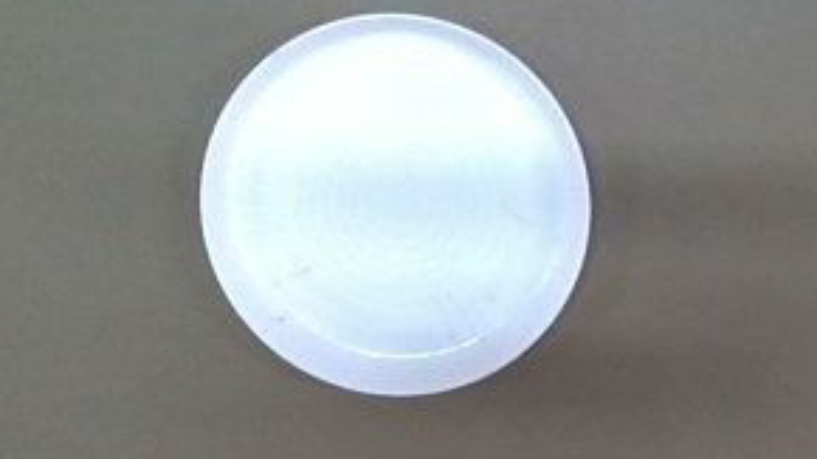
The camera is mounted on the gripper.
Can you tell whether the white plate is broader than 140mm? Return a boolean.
True

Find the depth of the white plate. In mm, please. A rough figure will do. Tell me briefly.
Maybe 524mm.

